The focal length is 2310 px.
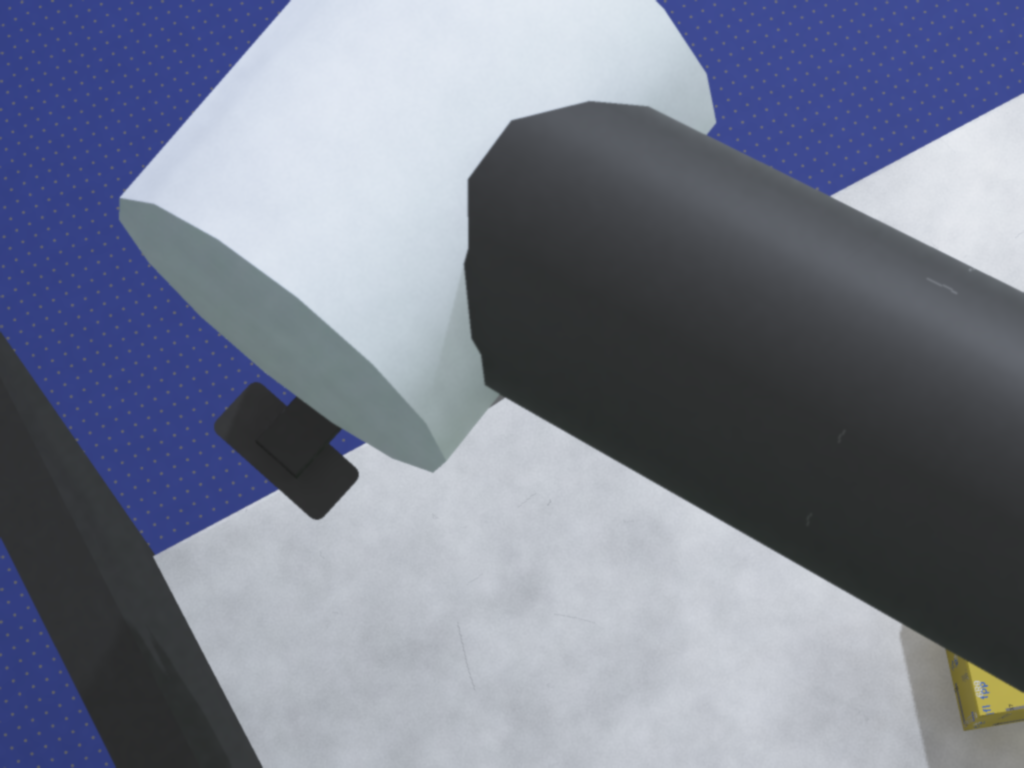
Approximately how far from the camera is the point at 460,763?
1.04 m

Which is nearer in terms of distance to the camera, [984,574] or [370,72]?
[984,574]

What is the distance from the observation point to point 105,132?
180.3 cm

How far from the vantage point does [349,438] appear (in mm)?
1726

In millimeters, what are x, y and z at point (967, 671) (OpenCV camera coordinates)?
(200, 126, 1013)

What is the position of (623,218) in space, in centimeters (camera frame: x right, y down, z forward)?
(2.4, -3.6, 50.4)

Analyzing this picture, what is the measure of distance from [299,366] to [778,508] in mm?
134

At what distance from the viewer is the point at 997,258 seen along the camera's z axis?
111.0 centimetres

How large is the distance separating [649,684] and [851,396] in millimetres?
588

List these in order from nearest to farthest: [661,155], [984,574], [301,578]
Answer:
1. [984,574]
2. [661,155]
3. [301,578]

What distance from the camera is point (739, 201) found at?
0.51 m

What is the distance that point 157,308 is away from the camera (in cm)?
175.9

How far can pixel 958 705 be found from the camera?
1043mm

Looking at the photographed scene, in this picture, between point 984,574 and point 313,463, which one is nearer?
point 984,574

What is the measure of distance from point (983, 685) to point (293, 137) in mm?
587

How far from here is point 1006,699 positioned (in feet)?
3.31

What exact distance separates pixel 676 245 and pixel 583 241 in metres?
0.02

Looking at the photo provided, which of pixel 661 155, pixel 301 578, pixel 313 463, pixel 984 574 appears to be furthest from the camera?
pixel 301 578

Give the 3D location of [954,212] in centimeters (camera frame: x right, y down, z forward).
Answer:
(21.4, -8.3, 111.7)

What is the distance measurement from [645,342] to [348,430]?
0.12m

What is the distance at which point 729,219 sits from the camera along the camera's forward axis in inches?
19.69

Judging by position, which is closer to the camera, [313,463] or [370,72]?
[370,72]

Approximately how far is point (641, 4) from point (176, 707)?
25.3 centimetres
